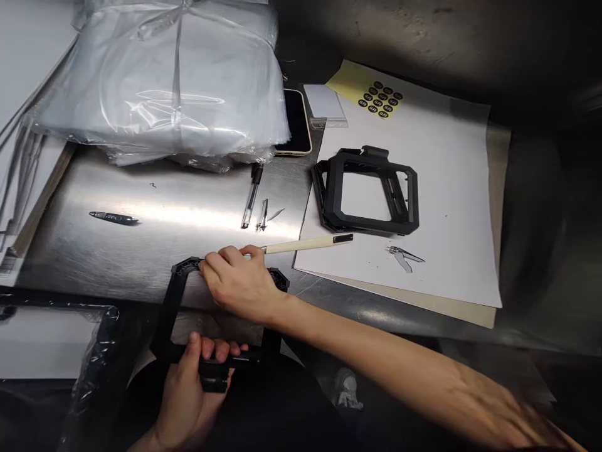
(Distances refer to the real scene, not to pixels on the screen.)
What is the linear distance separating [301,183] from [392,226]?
0.14 meters

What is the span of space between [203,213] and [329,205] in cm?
16.5

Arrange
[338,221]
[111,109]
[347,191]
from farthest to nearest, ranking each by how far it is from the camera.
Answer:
[347,191]
[338,221]
[111,109]

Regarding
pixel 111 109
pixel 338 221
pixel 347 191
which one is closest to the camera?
pixel 111 109

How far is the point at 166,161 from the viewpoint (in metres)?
0.22

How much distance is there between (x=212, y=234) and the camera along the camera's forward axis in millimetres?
235

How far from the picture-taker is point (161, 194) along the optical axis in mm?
211

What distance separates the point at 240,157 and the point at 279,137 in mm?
55

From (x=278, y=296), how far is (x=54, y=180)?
0.995ft

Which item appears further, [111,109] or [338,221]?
[338,221]

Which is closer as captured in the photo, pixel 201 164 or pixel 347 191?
pixel 201 164

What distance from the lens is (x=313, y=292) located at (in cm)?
28.8

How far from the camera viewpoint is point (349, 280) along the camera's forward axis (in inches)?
12.59

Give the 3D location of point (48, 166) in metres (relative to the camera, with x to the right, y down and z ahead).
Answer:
(-0.263, -0.087, 0.130)

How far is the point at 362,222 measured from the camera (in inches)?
12.38

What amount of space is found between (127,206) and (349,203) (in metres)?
0.41

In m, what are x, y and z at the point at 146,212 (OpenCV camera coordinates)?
(-0.184, -0.022, 0.198)

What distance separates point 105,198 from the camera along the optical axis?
17.4cm

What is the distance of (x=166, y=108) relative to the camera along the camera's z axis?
15.7cm

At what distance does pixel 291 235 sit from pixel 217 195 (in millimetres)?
125

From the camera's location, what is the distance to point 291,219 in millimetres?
294

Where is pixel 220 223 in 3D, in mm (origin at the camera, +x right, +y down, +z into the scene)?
(-100, -5, 243)

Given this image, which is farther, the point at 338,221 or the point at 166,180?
the point at 338,221
